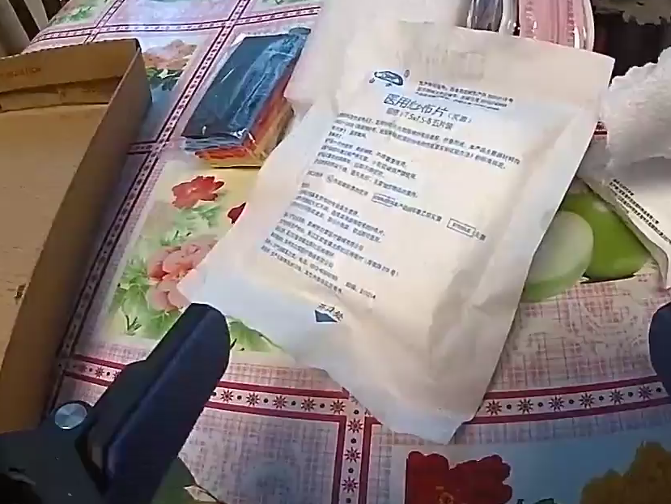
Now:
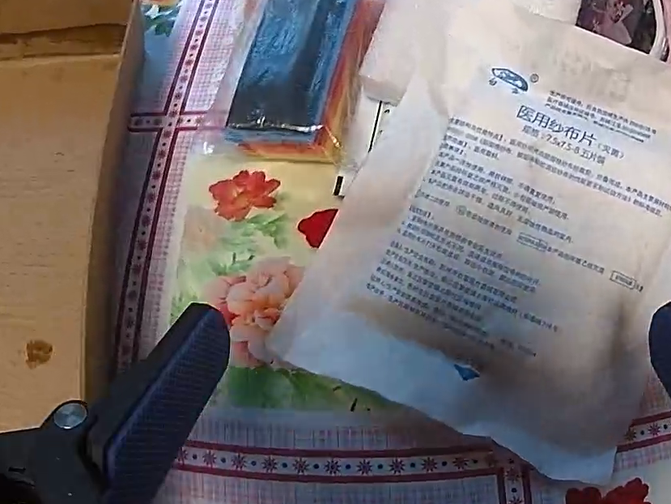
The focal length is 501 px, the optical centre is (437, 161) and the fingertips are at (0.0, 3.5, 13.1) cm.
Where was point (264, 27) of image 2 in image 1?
[225, 70]
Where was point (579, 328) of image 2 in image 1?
[414, 273]
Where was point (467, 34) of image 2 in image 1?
[361, 50]
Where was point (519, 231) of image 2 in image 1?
[373, 192]
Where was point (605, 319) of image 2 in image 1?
[441, 266]
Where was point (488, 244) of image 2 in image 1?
[347, 204]
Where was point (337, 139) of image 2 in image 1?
[269, 147]
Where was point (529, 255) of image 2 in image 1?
[378, 210]
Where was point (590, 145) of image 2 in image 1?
[441, 115]
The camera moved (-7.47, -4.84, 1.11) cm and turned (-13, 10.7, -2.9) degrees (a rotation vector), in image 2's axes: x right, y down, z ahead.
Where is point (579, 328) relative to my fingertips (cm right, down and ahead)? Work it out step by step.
Match in image 1: (414, 273)
Lens distortion: large, but it has little effect on this depth
With the camera's turn undone = (414, 273) rotated by (13, -10.7, 2.9) degrees = (317, 155)
Disparity in x = 317 − 579 = -262 px
Pixels from centre = 317 − 437 = -120 px
Depth = (focal length × move right − pixels from centre × move ahead) ÷ disparity = (501 × (-7.47) − (-120) × 1.11) ÷ (-262) = (-3742.47 − (-133.2)) ÷ (-262) = -3609.27 ÷ (-262) = 13.8 cm
Right of the camera ≈ 4.2 cm
Down from the camera ≈ 4.9 cm
From the fingertips = (right, down, depth) − fingertips = (4.2, 4.9, 13.8) − (0.0, 3.5, 13.1) = (4.2, 1.4, 0.7) cm
Between the fingers? maybe
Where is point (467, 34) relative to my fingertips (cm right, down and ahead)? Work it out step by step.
Match in image 1: (361, 50)
Lens distortion: small
With the camera's turn undone = (361, 50) rotated by (13, -10.7, 2.9) degrees = (260, -94)
Disparity in x = 260 − 467 = -207 px
Pixels from centre = 260 − 437 = -177 px
Depth = (focal length × move right − pixels from centre × move ahead) ÷ disparity = (501 × (-7.47) − (-177) × 1.11) ÷ (-207) = (-3742.47 − (-196.47)) ÷ (-207) = -3546 ÷ (-207) = 17.1 cm
Right of the camera ≈ 1.0 cm
Down from the camera ≈ -4.5 cm
From the fingertips = (right, down, depth) − fingertips = (1.0, -4.5, 17.1) − (0.0, 3.5, 13.1) = (1.0, -8.0, 4.0) cm
Between the fingers? no
